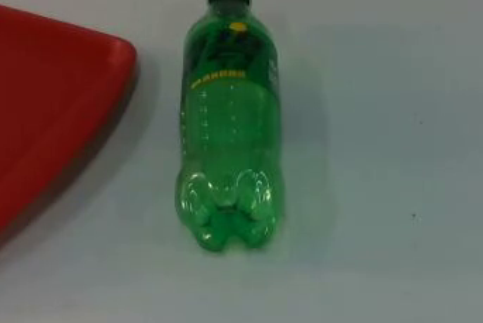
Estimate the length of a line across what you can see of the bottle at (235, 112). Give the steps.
Real size: about 6.0 cm
Edge pixels: (180, 112), (279, 112)
Size in pixels = 279 - 180 = 99 px
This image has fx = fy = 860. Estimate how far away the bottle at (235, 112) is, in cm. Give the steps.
Depth = focal length * real size / size in pixels = 860 * 6.0 / 99 = 52.1 cm
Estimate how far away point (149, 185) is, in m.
0.551
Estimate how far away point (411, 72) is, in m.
0.626
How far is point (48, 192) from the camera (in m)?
0.548
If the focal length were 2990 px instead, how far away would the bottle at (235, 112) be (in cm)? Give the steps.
Depth = focal length * real size / size in pixels = 2990 * 6.0 / 99 = 181.2 cm
